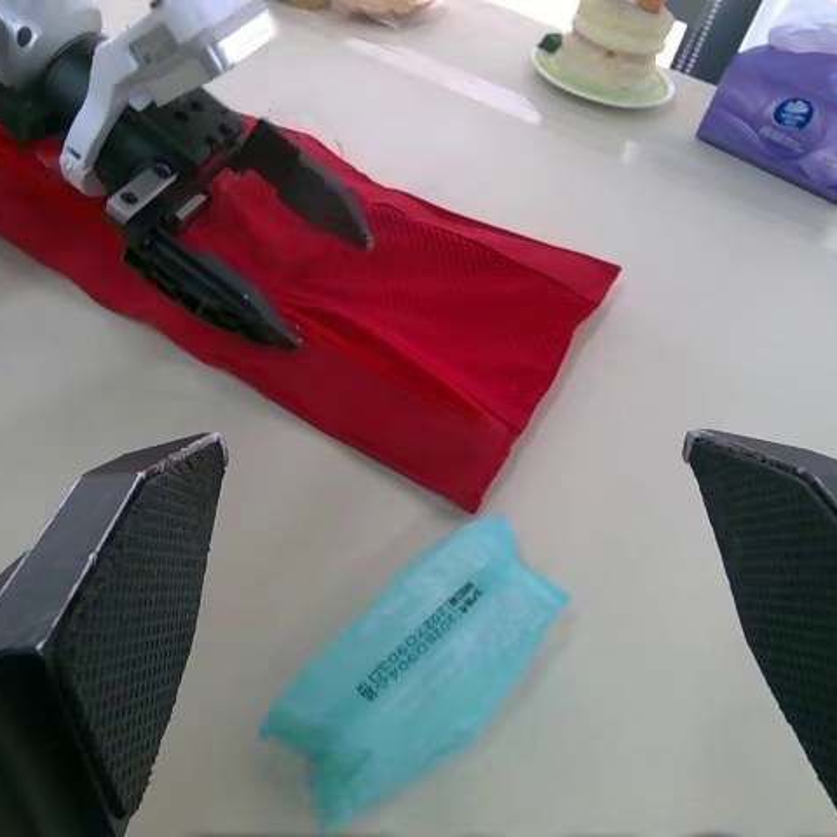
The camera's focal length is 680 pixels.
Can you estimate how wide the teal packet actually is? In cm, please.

5.1 cm.

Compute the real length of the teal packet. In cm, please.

9.4 cm.

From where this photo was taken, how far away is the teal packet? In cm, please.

20.1 cm.

